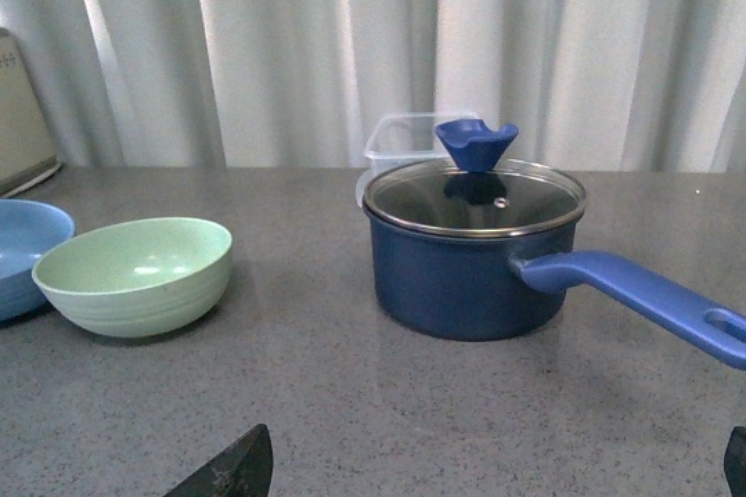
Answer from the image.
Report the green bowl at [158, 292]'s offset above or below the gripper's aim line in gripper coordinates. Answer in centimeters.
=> 10.1 cm down.
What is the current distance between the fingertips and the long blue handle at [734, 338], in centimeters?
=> 18.5 cm.
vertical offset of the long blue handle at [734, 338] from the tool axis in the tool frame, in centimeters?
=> 5.9 cm down.
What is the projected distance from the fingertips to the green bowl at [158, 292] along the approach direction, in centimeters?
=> 25.0 cm.
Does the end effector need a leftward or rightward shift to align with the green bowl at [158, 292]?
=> Left.
